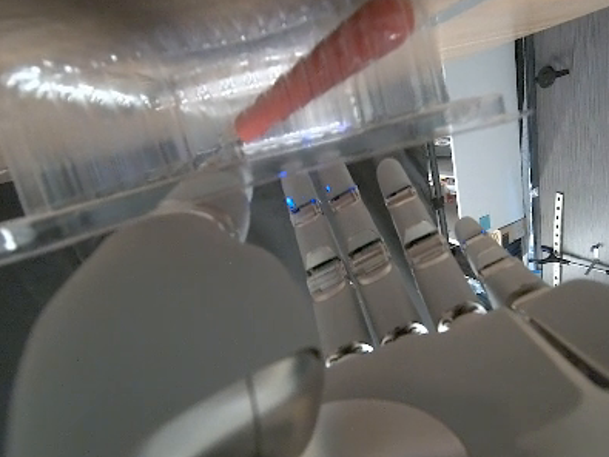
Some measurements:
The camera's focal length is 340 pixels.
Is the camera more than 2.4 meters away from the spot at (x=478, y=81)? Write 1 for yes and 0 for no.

0

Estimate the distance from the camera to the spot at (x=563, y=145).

Roughly 1.4 meters from the viewpoint.

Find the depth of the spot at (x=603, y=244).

Depth: 1.4 meters.

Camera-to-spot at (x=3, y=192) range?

It's about 0.7 meters away.

